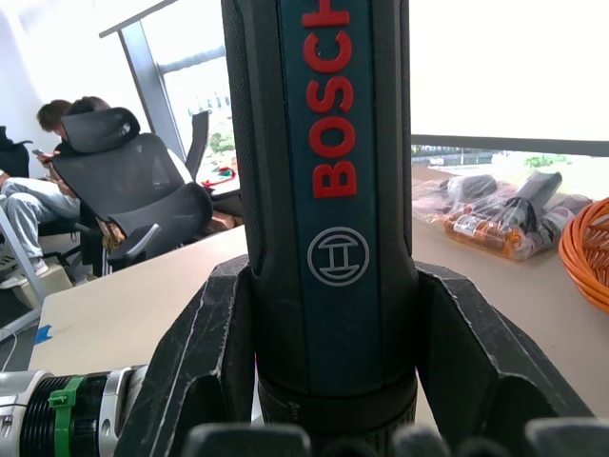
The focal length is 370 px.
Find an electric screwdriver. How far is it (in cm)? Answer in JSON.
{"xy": [318, 69], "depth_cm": 6.2}
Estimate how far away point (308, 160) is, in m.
0.065
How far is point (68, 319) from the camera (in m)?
0.533
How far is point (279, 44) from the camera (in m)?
0.062
